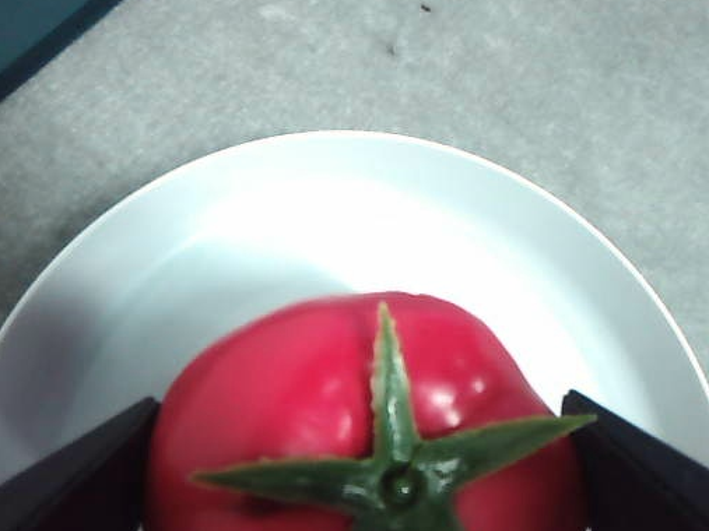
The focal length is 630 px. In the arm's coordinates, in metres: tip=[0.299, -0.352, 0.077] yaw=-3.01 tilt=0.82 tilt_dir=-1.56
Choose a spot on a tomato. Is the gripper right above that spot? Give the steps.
Tomato: at (367, 467)
Going straight down, the gripper lands at: (368, 411)
Error right in the picture ≈ -0.004 m
Error up in the picture ≈ -0.013 m
Picture right, in the arm's axes = (cos(yaw), sin(yaw)) = (cos(-3.01), sin(-3.01)) = (-0.991, -0.131)
Picture up, in the arm's axes = (-sin(yaw), cos(yaw)) = (0.131, -0.991)
Move = error right × picture right + error up × picture up = -0.004 × (-0.991, -0.131) + (-0.013) × (0.131, -0.991) = (0.002, 0.013) m
New position = tip + move = (0.299, -0.352) + (0.002, 0.013) = (0.301, -0.339) m
Distance to move = √(0.002² + 0.013²) = 0.013 m
Lined up (within 0.02 m)? 0.013 < 0.02, so yes
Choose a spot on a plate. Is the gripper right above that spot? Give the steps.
Plate: at (185, 245)
Going straight down, the gripper lands at: (368, 411)
Error right in the picture ≈ -0.045 m
Error up in the picture ≈ 0.051 m
Picture right, in the arm's axes = (cos(yaw), sin(yaw)) = (cos(-3.01), sin(-3.01)) = (-0.991, -0.131)
Picture up, in the arm's axes = (-sin(yaw), cos(yaw)) = (0.131, -0.991)
Move = error right × picture right + error up × picture up = -0.045 × (-0.991, -0.131) + 0.051 × (0.131, -0.991) = (0.051, -0.045) m
New position = tip + move = (0.299, -0.352) + (0.051, -0.045) = (0.350, -0.397) m
Distance to move = √(0.051² + (-0.045)²) = 0.068 m
Lined up (within 0.02 m)? 0.068 ≥ 0.02, so no
